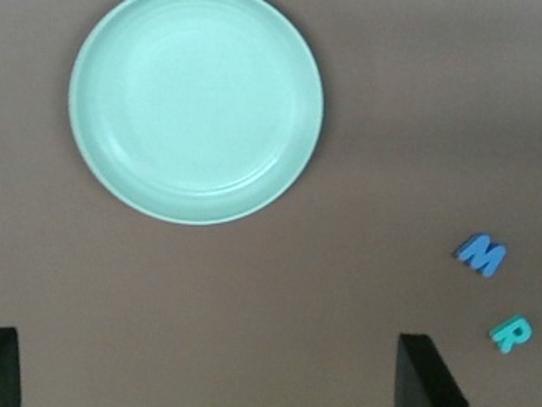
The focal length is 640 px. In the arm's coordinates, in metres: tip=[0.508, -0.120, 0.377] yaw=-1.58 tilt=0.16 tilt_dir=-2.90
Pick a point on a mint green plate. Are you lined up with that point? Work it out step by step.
Mint green plate: at (195, 90)
Spot straight below the gripper: (218, 89)
Gap right in the image ≈ -0.019 m
Gap up in the image ≈ 0.000 m
Image right, in the arm's axes = (cos(yaw), sin(yaw)) = (cos(-1.58), sin(-1.58)) = (-0.009, -1.000)
Image up, in the arm's axes = (-sin(yaw), cos(yaw)) = (1.000, -0.009)
Move = gap right × image right + gap up × image up = -0.019 × (-0.009, -1.000) + 0.000 × (1.000, -0.009) = (0.000, 0.019) m
New position = tip + move = (0.508, -0.120) + (0.000, 0.019) = (0.508, -0.101) m
Distance to move = √(0.000² + 0.019²) = 0.019 m
Lined up (within 0.02 m)? 0.019 < 0.02, so yes
